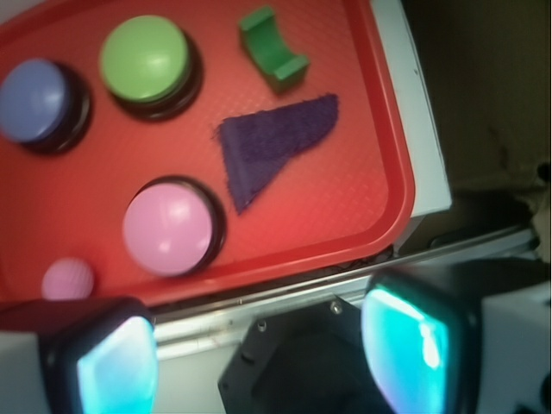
Could you estimate how far point (272,386) is from the camera, in inches? Answer in JSON.
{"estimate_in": 7.6}
Less than 4.5 inches between the lens and point (59,214)? Answer in JSON.
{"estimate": false}
Taking depth into account, what's the distance between point (41,256) and point (272,386), in inches? Answer in JSON.
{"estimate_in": 9.2}
From the camera, how far is point (195,239), in inches? Answer in JSON.
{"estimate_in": 8.7}
How far does the camera sit from point (41,256), in inches? Answer in JSON.
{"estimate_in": 9.9}
